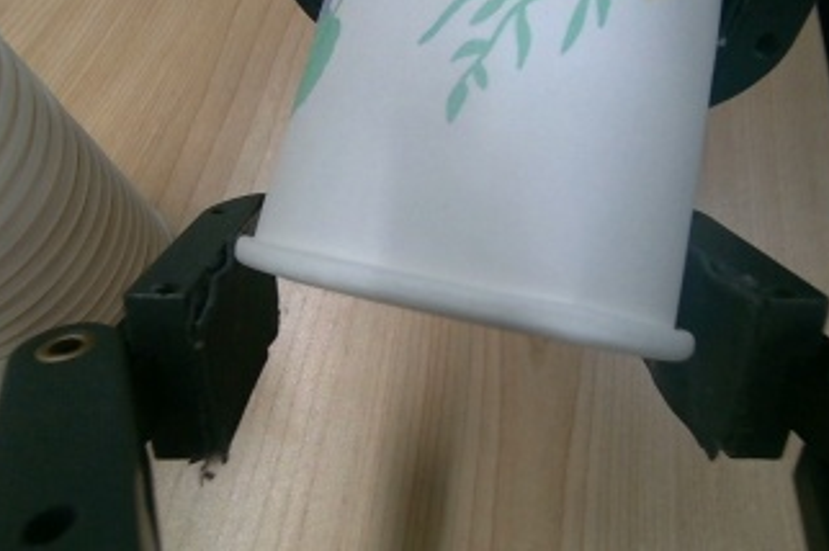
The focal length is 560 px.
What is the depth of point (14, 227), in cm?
11.1
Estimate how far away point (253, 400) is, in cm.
16.1
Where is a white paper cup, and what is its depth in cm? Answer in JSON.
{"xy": [480, 196], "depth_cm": 5.0}
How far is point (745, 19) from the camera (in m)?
0.071
